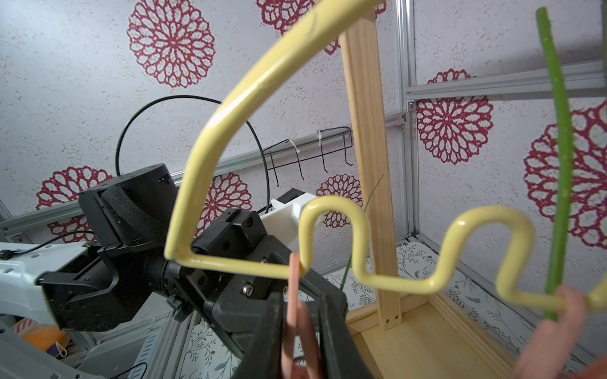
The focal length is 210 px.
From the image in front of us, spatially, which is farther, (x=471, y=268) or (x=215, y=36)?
(x=471, y=268)

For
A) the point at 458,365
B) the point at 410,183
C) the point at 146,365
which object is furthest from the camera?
the point at 410,183

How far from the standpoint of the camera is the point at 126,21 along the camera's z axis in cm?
43.2

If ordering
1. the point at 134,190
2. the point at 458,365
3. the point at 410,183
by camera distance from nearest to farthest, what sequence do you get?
1. the point at 134,190
2. the point at 458,365
3. the point at 410,183

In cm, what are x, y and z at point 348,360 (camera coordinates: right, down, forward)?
(1.3, 4.6, 5.9)

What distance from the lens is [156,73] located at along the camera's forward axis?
470 millimetres

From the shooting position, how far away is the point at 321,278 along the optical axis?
147 mm

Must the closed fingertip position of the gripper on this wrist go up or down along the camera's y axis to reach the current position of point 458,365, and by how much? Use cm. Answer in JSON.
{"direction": "down", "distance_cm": 24.5}

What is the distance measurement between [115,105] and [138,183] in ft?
1.459

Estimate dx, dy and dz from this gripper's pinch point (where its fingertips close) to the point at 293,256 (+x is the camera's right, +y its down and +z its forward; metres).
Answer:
(-0.004, -0.019, 0.008)

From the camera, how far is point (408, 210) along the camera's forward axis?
0.718m

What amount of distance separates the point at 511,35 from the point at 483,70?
62 mm

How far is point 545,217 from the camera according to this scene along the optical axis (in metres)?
0.381

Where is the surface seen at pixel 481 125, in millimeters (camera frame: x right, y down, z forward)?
(379, -118, 445)

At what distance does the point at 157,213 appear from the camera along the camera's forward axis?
0.177m

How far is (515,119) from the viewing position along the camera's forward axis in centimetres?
38.5

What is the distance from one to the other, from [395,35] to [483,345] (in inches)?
25.91

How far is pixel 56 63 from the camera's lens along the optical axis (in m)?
0.427

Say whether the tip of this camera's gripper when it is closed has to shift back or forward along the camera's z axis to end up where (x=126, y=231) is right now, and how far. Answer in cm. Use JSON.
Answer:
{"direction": "forward", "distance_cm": 7.8}

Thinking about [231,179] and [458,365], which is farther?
[231,179]

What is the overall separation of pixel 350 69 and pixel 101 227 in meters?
0.314

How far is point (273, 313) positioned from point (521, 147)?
529mm

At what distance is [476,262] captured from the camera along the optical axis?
1.779ft

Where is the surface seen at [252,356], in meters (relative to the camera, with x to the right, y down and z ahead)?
(-0.014, 0.046, 0.061)

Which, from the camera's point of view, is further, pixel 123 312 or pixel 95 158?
pixel 95 158

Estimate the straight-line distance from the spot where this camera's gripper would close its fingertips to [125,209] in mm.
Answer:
158

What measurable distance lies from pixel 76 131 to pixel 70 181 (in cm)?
11.4
